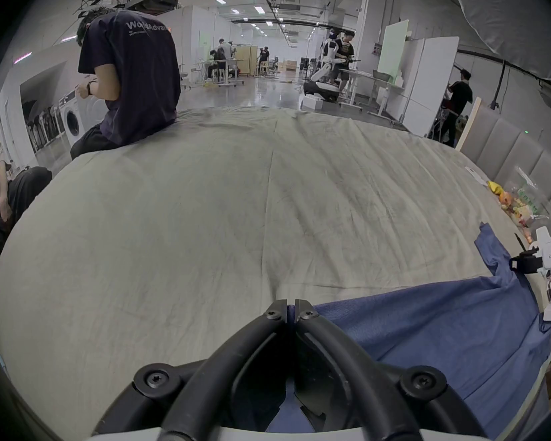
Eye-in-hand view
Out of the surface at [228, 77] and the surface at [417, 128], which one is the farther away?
the surface at [228, 77]
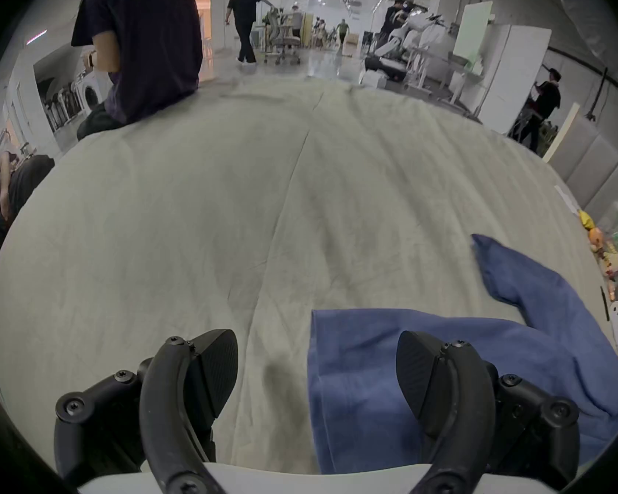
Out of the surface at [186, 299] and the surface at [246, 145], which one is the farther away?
the surface at [246, 145]
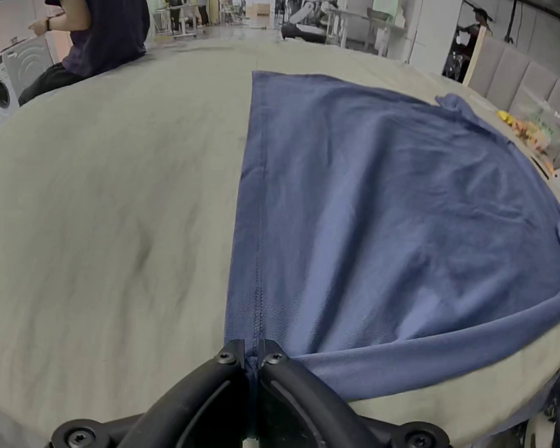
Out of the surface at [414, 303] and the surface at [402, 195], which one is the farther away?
the surface at [402, 195]
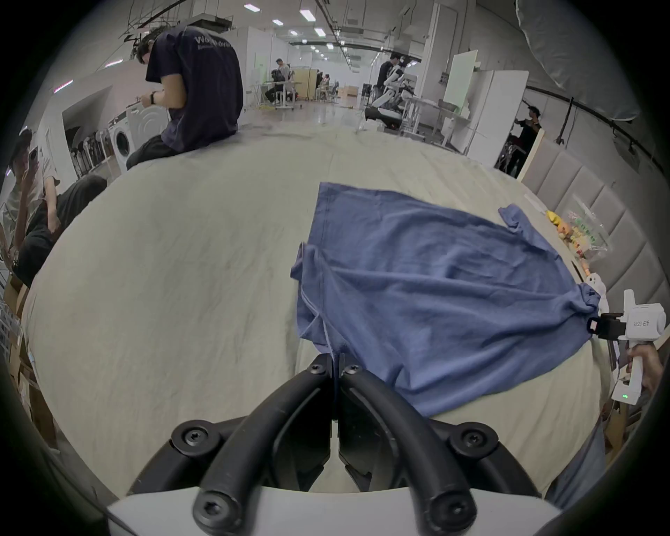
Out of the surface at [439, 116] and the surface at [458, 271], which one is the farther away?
the surface at [439, 116]
